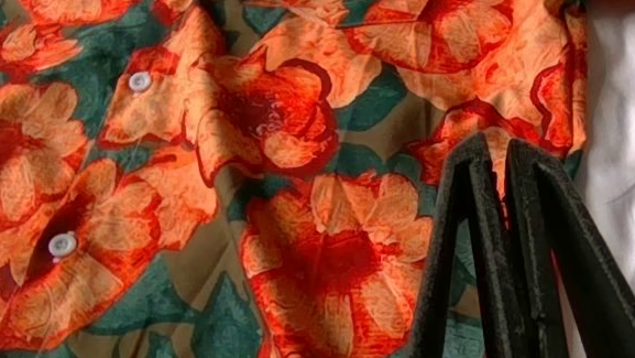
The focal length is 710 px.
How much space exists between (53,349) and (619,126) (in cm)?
29.5

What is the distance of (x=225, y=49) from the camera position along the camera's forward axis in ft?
1.416

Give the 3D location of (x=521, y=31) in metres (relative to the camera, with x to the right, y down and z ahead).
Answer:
(0.113, -0.082, 0.385)

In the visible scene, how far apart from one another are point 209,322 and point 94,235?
81 mm

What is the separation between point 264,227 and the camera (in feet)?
1.150

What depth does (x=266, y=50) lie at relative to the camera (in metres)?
0.429

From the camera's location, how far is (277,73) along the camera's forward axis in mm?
418

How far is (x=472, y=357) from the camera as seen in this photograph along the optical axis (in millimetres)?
293

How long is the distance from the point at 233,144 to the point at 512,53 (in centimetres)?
15.8

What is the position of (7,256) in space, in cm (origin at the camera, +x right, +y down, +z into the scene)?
(-14.9, 3.8, 38.1)

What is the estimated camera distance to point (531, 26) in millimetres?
379

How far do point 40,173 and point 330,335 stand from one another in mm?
187

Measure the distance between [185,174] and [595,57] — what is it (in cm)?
23.2

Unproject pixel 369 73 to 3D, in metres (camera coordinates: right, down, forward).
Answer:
(0.030, -0.058, 0.397)

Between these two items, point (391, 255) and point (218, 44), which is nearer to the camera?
point (391, 255)

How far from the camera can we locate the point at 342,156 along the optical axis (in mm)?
369

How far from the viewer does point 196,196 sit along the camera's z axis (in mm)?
381

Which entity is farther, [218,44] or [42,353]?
[218,44]

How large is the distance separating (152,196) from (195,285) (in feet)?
0.198

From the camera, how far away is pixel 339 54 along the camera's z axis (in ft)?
1.351
